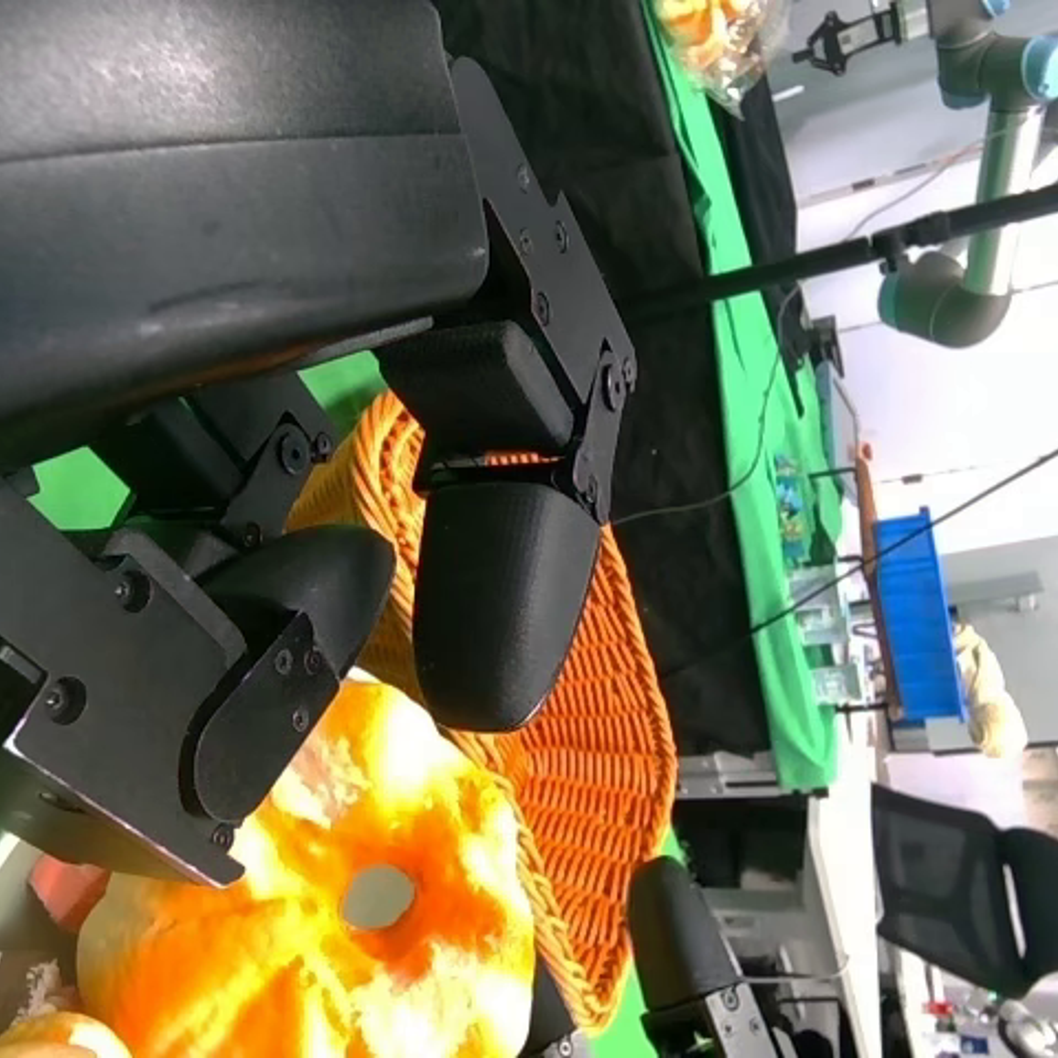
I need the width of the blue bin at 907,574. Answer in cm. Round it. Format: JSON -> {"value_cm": 7}
